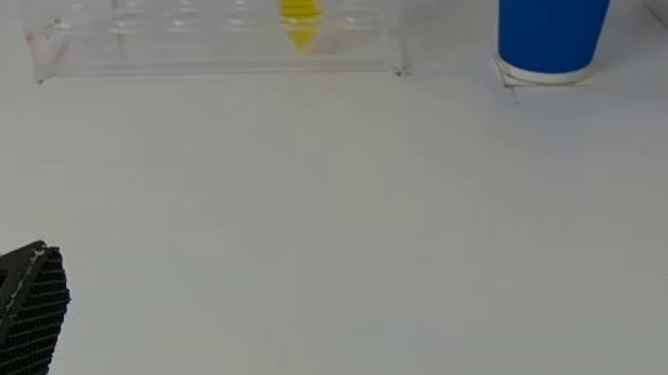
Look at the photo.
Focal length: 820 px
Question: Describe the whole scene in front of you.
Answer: Most of the view is a bare, whitish surface. Along the top are a clear plastic rack with a yellow, tapered tube in it and, to the right, the lower part of a blue cup with a white rim at its base. A black, ridged gripper finger comes in at the lower left.

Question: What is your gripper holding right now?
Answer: Nothing that can be seen

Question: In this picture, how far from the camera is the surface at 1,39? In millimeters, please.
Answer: 591 mm

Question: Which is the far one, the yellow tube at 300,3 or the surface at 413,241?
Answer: The yellow tube at 300,3

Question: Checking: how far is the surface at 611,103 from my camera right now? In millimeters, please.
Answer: 499 mm

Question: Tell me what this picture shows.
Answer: It shows a pale work surface with part of a clear plastic rack holding something yellow and pointed, a blue cup, and a black ridged gripper finger at the edge.

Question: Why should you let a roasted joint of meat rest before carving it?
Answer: Resting helps the meat keep more of its juices when it is cut.

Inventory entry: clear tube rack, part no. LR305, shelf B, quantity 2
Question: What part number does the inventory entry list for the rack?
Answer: LR305

